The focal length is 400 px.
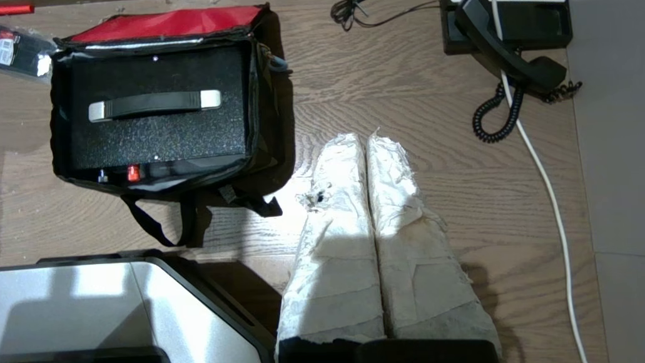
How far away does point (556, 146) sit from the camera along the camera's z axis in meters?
0.686

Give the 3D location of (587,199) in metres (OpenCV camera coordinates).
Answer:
(0.451, 0.030, 0.673)

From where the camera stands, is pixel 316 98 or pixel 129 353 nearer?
pixel 129 353

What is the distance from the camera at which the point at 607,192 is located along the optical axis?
61.9 cm

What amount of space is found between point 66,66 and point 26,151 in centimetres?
26.2

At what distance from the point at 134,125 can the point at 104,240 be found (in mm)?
263

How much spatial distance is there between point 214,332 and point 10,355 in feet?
0.749

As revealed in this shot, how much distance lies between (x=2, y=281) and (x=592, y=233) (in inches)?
33.13

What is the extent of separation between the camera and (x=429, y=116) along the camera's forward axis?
27.94 inches

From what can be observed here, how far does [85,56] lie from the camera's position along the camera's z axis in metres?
0.606

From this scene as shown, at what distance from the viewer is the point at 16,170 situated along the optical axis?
0.759 m

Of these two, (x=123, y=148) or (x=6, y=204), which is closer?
(x=123, y=148)

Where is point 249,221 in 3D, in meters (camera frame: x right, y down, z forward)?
(-0.127, 0.069, 0.711)

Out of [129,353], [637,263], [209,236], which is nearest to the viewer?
[129,353]

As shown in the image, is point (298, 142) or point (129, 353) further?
point (298, 142)

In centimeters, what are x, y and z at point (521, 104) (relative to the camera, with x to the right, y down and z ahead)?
(34.3, -13.3, 68.2)

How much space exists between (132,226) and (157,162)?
0.210 m

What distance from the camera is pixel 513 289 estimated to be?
66.6cm

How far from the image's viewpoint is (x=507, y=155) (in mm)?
691

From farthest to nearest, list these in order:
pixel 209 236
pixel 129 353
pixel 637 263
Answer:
pixel 209 236
pixel 637 263
pixel 129 353

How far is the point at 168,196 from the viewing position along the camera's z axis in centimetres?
72.3

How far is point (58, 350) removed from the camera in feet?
1.477

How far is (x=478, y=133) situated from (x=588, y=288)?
314 mm
